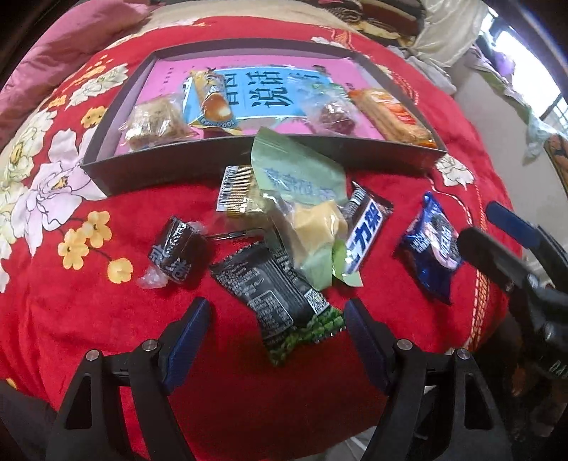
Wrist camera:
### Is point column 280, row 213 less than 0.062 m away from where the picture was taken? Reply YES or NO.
NO.

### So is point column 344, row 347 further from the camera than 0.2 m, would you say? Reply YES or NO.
NO.

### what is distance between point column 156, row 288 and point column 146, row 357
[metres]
0.055

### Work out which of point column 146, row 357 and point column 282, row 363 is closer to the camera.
point column 146, row 357

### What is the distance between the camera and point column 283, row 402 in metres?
0.099

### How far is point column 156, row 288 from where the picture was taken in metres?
0.110

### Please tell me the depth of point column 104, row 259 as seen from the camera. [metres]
0.105

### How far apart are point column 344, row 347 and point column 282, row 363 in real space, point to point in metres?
0.038

